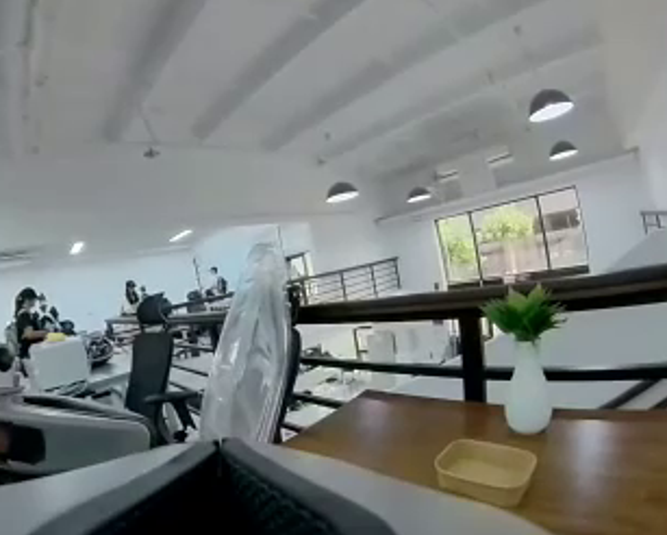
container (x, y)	(x=485, y=475)
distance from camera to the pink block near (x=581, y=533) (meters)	not in frame
